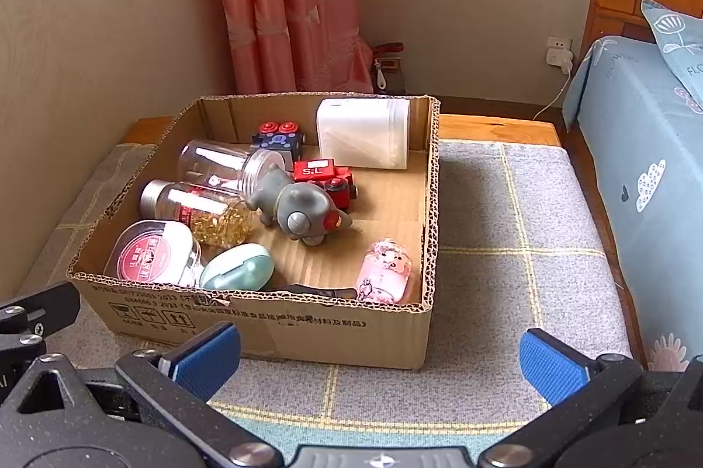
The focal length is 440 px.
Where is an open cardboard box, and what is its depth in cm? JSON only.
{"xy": [302, 332], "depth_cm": 25.7}
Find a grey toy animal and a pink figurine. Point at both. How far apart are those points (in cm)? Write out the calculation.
Grey toy animal: pixel (302, 213), depth ≈ 31.5 cm
Pink figurine: pixel (384, 271), depth ≈ 29.6 cm
Gap in the image plane ≈ 7.2 cm
Depth gap = 31.5 − 29.6 = 1.9 cm
Total distance = √(gap in the image plane² + depth gap²) = √(7.2² + 1.9²) = 7.4 cm
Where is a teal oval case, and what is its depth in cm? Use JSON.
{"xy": [236, 266], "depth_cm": 29.6}
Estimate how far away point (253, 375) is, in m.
0.286
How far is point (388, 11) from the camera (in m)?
1.290
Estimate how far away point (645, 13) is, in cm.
96.8
